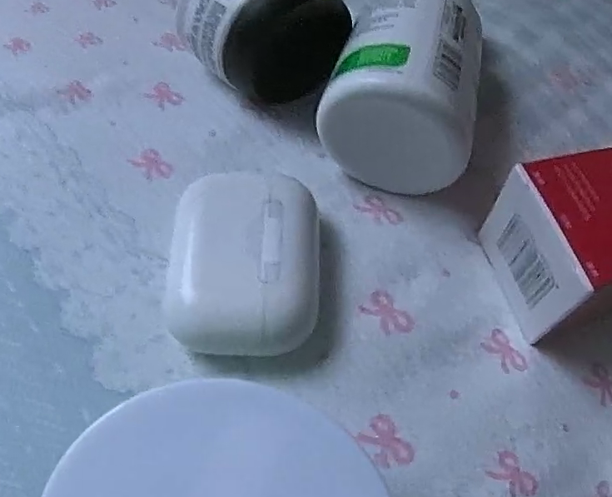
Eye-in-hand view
(1) From where this photo was taken, how far away is the spot at x=326, y=197? Round it.
Solution: 17 cm
(2) Any idea how far the spot at x=241, y=93 is from the spot at x=408, y=452? Round it.
Solution: 13 cm
(3) For the log: distance between the spot at x=326, y=197 and the spot at x=369, y=424? Round it.
Solution: 7 cm
(4) If you measured from the camera, would the spot at x=241, y=93 or the spot at x=408, y=452 be closer?
Solution: the spot at x=408, y=452
(5) Depth estimate for the spot at x=590, y=402, please. Round it.
Solution: 14 cm
(6) Pick the nearer of the spot at x=369, y=424 and the spot at x=114, y=123.
Solution: the spot at x=369, y=424
(7) From where this photo was taken, how far away is the spot at x=134, y=119? Round it.
Solution: 18 cm
